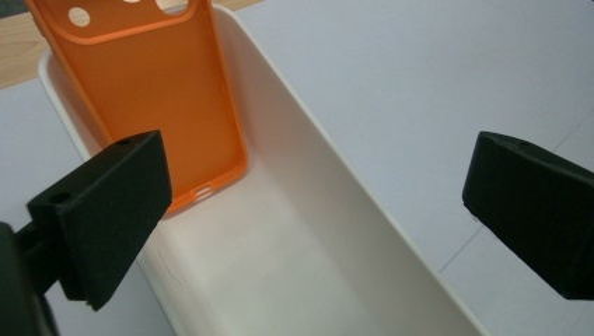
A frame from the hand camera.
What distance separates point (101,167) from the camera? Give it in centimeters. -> 6.7cm
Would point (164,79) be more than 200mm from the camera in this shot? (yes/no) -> No
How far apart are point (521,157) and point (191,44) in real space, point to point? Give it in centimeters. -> 15.9cm
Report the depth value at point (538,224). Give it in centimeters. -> 7.0cm
